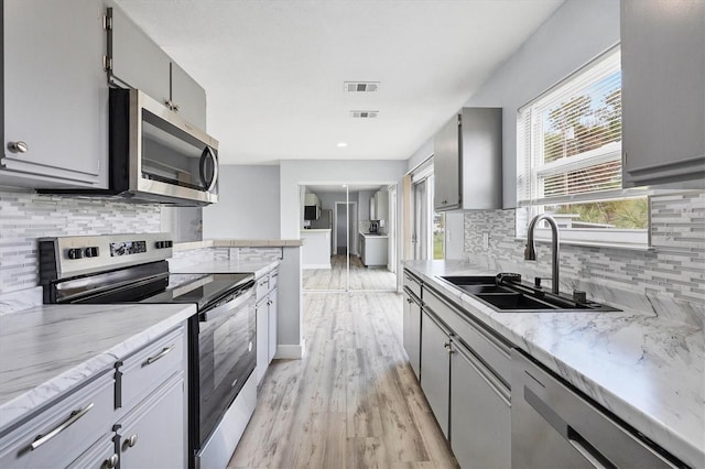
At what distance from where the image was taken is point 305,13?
198cm

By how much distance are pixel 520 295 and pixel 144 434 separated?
67.3 inches

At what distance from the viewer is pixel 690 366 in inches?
32.4

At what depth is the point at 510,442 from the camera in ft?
3.75

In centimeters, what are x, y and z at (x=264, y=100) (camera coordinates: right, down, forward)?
(-84, -129, 338)

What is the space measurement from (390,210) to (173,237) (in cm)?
486

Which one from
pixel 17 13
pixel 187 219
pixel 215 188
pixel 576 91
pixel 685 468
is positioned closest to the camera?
pixel 685 468

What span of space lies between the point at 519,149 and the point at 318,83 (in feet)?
5.52

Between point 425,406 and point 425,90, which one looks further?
point 425,90

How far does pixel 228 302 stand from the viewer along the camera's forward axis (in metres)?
1.79

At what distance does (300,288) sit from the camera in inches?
125

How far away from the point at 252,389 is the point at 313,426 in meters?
0.45

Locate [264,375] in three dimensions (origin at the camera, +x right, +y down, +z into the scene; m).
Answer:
(-0.70, 1.14, 2.82)

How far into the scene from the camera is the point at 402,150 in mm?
5445

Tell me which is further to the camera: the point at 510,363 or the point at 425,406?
the point at 425,406

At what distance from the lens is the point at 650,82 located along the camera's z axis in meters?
0.91

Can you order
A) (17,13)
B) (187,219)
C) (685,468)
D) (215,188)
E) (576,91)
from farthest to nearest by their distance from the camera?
(187,219), (215,188), (576,91), (17,13), (685,468)

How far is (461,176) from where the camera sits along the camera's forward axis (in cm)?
252

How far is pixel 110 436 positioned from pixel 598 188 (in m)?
2.14

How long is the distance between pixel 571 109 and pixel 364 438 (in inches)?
86.1

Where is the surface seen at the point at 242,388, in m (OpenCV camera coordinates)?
(-0.64, 0.89, 2.03)

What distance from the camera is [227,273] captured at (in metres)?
2.30

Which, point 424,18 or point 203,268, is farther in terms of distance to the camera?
point 203,268
